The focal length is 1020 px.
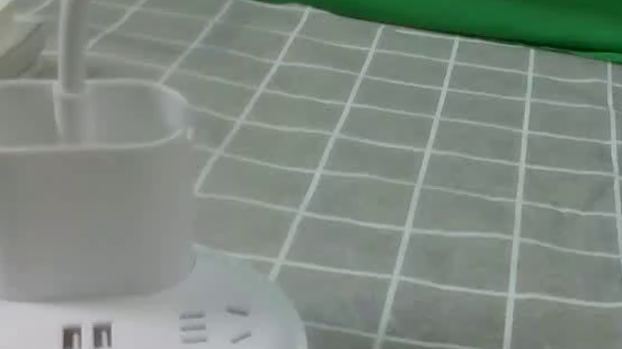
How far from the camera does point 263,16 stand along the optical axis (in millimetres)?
635

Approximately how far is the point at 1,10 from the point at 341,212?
0.189 m

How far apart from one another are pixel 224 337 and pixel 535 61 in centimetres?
34.1

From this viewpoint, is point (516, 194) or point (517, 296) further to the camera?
point (516, 194)

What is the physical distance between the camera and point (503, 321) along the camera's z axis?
0.386 meters

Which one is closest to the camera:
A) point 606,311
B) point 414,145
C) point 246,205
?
point 606,311

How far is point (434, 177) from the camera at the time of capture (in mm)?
480

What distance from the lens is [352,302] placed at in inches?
15.52

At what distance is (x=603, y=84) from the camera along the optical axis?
22.96 inches

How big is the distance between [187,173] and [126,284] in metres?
0.041

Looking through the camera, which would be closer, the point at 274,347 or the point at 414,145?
the point at 274,347

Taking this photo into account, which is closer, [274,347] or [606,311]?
[274,347]

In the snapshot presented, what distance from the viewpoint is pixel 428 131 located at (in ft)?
1.712

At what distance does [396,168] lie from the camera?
1.597 ft

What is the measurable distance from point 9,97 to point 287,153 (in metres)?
0.173

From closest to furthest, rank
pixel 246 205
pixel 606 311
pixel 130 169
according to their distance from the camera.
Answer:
pixel 130 169, pixel 606 311, pixel 246 205

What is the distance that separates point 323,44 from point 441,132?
11.5 cm

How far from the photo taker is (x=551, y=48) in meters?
0.625

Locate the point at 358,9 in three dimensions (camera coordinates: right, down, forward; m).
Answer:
(0.030, -0.102, 0.645)

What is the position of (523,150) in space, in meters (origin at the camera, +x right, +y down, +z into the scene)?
(0.106, -0.013, 0.508)

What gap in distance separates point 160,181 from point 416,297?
0.388 ft

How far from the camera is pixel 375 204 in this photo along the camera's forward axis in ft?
1.500

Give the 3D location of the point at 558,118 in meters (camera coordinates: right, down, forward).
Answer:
(0.132, -0.031, 0.541)
